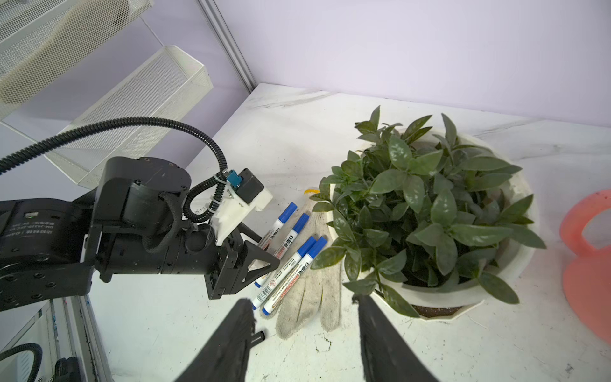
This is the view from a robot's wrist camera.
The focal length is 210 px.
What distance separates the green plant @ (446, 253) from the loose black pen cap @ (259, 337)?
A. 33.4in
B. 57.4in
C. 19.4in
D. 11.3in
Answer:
D
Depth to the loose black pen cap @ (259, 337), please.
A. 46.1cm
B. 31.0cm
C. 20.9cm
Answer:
B
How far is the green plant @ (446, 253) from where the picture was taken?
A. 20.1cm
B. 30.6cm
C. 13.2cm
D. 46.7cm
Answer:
C
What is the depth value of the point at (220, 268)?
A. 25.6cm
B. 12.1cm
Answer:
A
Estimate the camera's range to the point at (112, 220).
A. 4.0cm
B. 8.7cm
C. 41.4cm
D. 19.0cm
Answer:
D
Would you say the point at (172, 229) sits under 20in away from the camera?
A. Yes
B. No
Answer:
A
